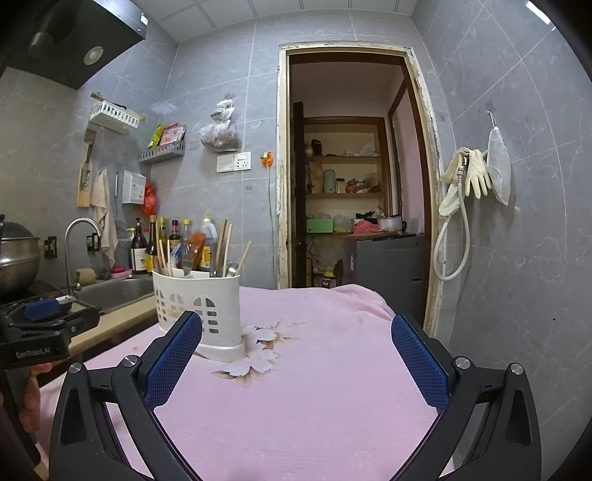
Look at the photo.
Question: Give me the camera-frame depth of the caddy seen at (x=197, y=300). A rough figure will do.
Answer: Roughly 30 cm from the viewpoint.

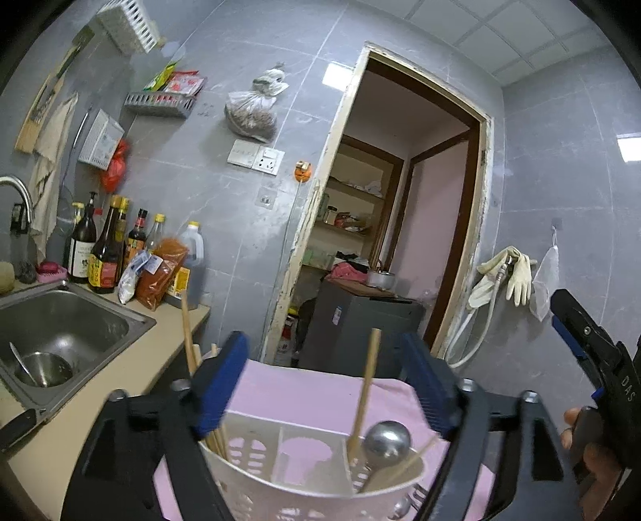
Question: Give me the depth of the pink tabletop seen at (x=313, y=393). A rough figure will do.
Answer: Roughly 43 cm from the viewpoint.

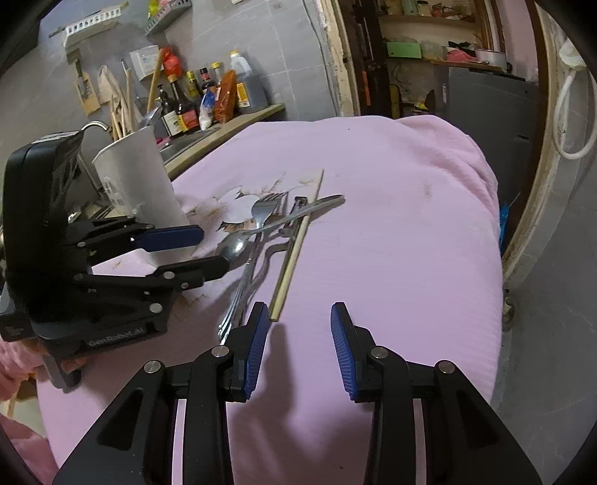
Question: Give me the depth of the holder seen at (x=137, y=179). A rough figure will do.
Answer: Roughly 15 cm from the viewpoint.

